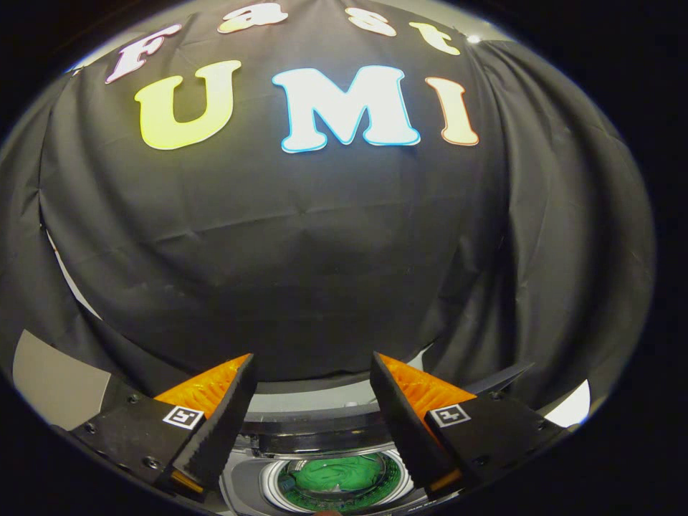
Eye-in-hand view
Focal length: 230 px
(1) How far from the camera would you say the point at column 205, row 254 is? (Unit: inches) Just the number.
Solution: 22.5
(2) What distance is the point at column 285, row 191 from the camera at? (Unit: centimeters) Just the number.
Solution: 55.1
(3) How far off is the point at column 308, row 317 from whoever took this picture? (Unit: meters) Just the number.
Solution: 0.755
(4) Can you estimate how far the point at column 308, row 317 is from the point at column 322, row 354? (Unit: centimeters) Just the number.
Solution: 26.0
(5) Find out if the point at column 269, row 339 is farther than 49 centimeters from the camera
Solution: Yes.
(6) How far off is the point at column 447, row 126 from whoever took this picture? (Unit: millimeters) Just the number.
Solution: 535
